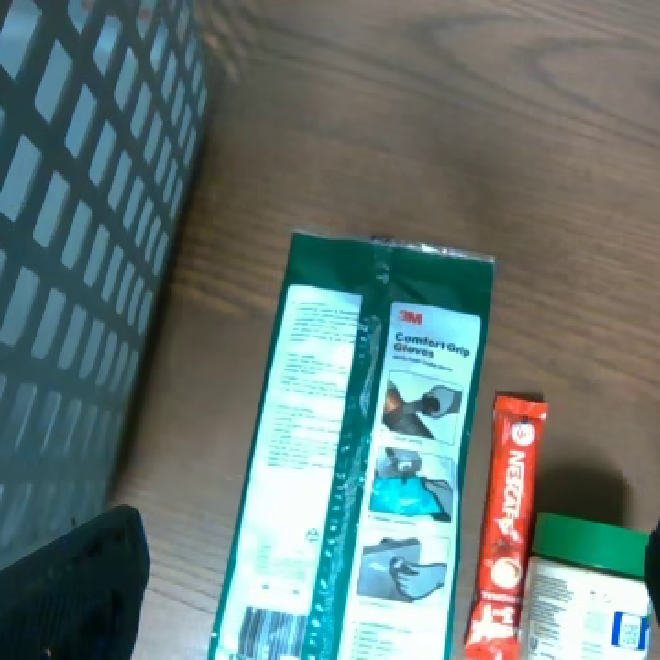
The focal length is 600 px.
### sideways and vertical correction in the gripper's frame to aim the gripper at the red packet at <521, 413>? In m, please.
Aligning the claw with the red packet at <521, 413> in the gripper frame takes 0.083 m right and 0.144 m down.

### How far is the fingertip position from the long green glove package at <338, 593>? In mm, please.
From the end effector fingertips to the long green glove package at <338, 593> it is 273 mm.

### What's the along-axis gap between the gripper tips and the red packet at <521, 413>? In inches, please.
The approach depth from the fingertips to the red packet at <521, 413> is about 9.8 in.

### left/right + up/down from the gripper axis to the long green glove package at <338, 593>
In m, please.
To line the gripper up with the long green glove package at <338, 593> in its own frame, it should move 0.031 m left and 0.212 m down.

